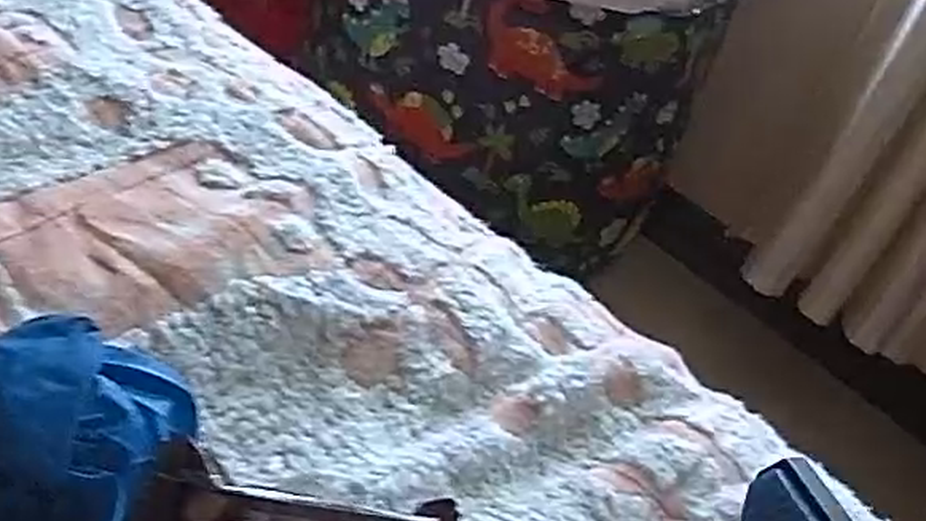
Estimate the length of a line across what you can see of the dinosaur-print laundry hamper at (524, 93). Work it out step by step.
Physical span ≈ 49.7 cm
Endpoints: (306, 40), (682, 133)
Span in the image = √((682 − 306)² + (133 − 40)²) = 387 px
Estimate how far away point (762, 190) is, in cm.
133.9
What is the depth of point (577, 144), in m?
1.111
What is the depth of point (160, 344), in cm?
25.3
